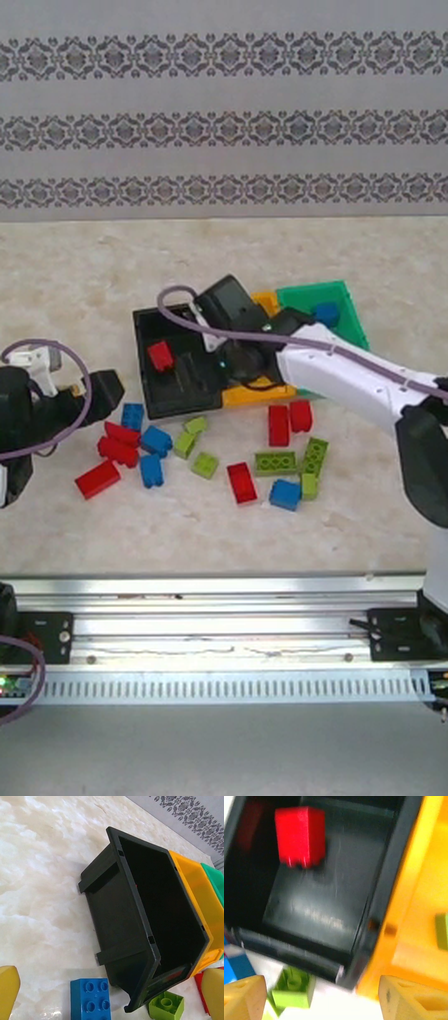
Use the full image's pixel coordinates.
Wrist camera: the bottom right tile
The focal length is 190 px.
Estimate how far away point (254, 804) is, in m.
0.14
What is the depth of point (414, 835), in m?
0.11
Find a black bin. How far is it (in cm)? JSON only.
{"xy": [311, 917], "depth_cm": 19.3}
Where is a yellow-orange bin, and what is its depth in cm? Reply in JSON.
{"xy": [436, 868], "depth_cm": 17.5}
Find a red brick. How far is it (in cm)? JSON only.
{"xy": [299, 835], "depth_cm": 15.1}
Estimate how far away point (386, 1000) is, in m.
0.08
